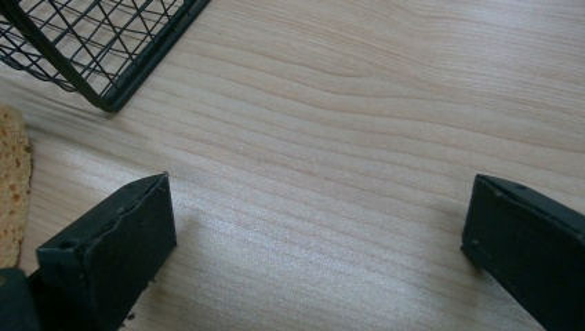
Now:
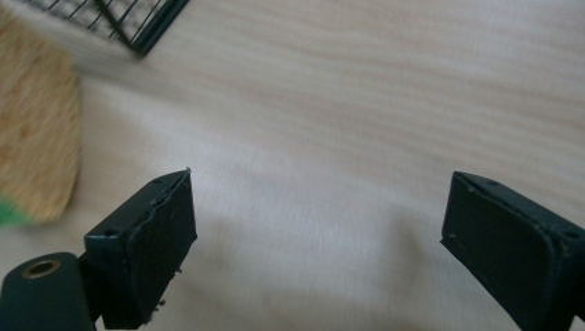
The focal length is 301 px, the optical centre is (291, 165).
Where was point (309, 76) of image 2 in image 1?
[321, 134]
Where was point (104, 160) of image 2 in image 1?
hidden
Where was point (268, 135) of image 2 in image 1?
[271, 216]
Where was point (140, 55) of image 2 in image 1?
[110, 113]
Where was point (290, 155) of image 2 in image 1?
[301, 243]
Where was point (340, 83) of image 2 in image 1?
[359, 142]
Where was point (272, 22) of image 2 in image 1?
[272, 68]
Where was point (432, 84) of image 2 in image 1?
[473, 141]
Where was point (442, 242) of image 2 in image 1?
on the gripper
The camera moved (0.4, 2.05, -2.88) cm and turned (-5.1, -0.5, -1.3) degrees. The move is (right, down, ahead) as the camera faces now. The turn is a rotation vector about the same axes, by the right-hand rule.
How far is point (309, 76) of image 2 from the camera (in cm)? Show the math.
In image 1: (321, 134)
Lens distortion: small
Without the rotation = (321, 134) rotated by (5.1, 0.5, 1.3) degrees = (325, 107)
Shift in y = 107 - 76 = 31 px
Pixels from centre = 107 - 165 = -58 px
Depth = (focal length * move down - pixels from centre * move ahead) / shift = (301 * 2.05 - (-58) * (-2.88)) / 31 = (617.05 - 167.04) / 31 = 450.01 / 31 = 14.5 cm
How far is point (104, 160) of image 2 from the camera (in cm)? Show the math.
In image 1: hidden, so can't triangulate
Depth: about 12.5 cm
